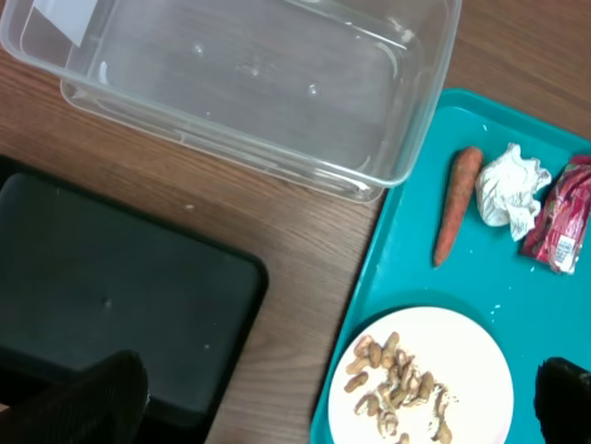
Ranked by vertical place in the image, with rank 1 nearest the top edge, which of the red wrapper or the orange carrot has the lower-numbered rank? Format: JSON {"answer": "the orange carrot"}
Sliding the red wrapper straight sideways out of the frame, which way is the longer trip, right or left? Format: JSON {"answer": "left"}
